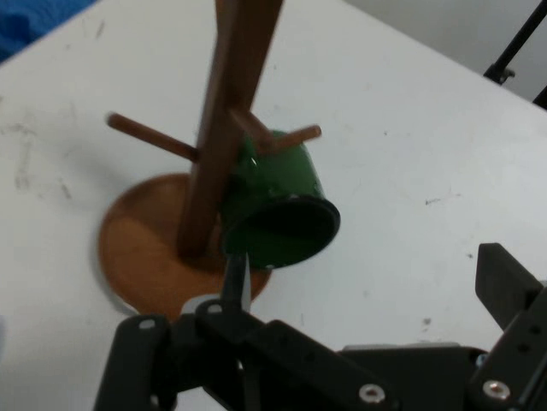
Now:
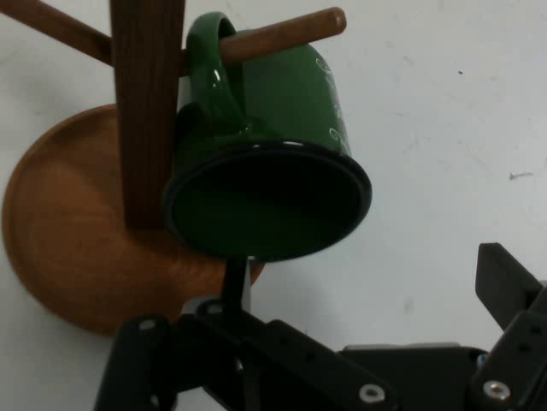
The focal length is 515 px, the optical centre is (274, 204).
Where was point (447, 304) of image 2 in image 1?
[394, 289]
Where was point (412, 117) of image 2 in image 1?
[357, 168]
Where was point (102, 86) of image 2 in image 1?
[151, 168]
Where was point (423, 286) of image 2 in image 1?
[378, 279]
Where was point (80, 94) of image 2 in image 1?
[137, 175]
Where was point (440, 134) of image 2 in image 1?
[377, 178]
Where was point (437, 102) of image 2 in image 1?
[372, 156]
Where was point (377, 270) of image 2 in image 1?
[348, 272]
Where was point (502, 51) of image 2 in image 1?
[412, 115]
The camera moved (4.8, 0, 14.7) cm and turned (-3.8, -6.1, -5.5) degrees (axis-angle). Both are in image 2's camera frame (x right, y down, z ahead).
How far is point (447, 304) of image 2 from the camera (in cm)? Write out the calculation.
Match in image 1: (394, 289)
Lens distortion: small
Without the rotation = (394, 289) rotated by (3.8, 6.1, 5.5) degrees = (445, 270)
Disparity in y = 270 - 304 = -34 px
Pixels from centre = 270 - 204 = 66 px
Depth = (focal length * move down - pixels from centre * move ahead) / disparity = (515 * 0 - 66 * 14.7) / (-34) = (0 - 970.2) / (-34) = -970.2 / (-34) = 28.5 cm
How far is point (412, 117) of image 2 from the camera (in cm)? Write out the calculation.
Match in image 1: (357, 168)
Lens distortion: small
Without the rotation = (357, 168) rotated by (3.8, 6.1, 5.5) degrees = (420, 143)
Disparity in y = 143 - 117 = 26 px
Pixels from centre = 143 - 204 = -61 px
Depth = (focal length * move down - pixels from centre * move ahead) / disparity = (515 * 0 - (-61) * 14.7) / 26 = (0 - (-896.7)) / 26 = 896.7 / 26 = 34.5 cm
